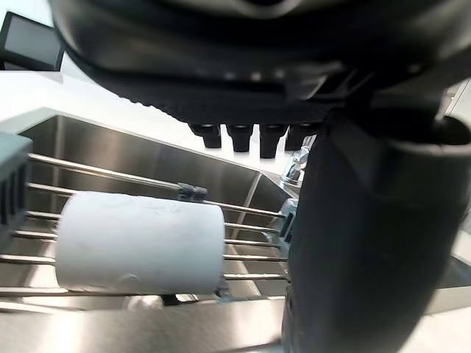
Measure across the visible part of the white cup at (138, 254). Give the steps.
True span: about 7.1 cm
Edges: (136, 294), (143, 196)
Apparent span = sqrt((143 - 136)^2 + (294 - 196)^2) = 98 px
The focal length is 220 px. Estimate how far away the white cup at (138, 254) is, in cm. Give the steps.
Distance = focal length * true span / apparent span = 220 * 7.1 / 98 = 15.9 cm
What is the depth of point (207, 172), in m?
0.48
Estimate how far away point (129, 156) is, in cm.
40.0
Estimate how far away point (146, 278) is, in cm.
14.7
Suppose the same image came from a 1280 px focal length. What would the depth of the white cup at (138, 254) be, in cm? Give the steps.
Distance = focal length * true span / apparent span = 1280 * 7.1 / 98 = 92.7 cm
